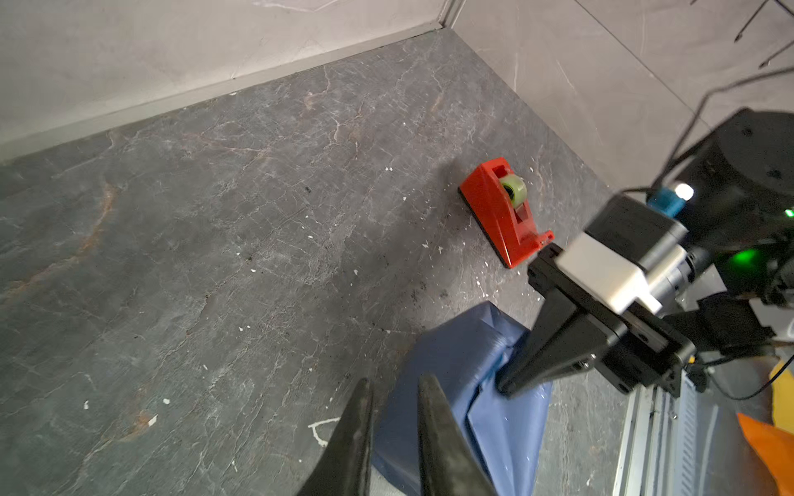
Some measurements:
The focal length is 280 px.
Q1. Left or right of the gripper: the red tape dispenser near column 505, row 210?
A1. My answer: right.

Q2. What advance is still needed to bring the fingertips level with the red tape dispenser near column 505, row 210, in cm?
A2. I'd say 32.1 centimetres.

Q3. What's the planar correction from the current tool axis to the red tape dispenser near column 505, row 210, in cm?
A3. It's 16.2 centimetres right and 6.5 centimetres down in the gripper's frame.

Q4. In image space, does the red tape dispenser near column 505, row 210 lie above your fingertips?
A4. Yes.

